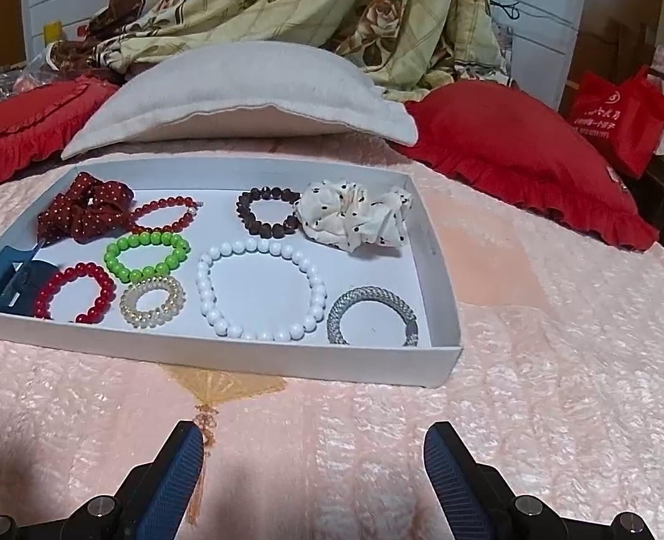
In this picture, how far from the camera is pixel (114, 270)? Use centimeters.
The range from the camera to pixel (114, 270) is 23.9 cm.
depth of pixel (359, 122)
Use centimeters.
Along the camera's viewing axis, pixel (359, 122) is 38.0 cm out.
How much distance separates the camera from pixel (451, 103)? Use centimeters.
The camera is separated from pixel (451, 103) by 48.9 cm.
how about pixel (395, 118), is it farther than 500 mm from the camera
no
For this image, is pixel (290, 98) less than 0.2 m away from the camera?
no
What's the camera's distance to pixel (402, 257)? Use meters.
In camera coordinates, pixel (402, 257) has a depth of 0.291 m.
